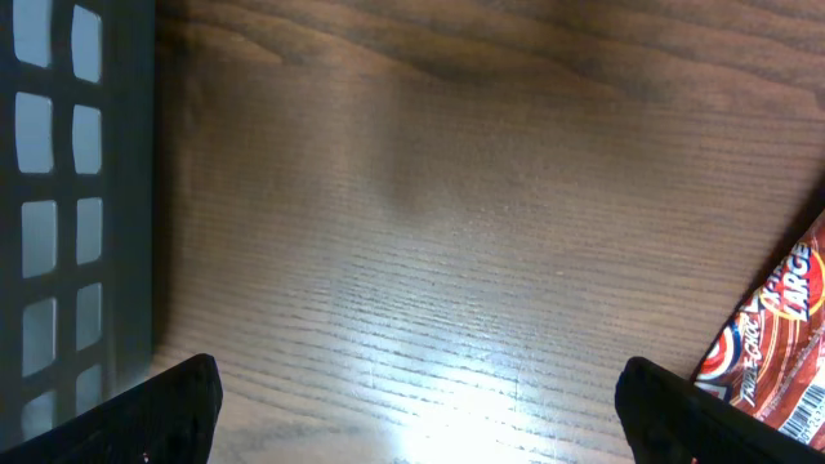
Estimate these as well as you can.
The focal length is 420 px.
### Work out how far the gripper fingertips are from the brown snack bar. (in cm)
19.0 cm.

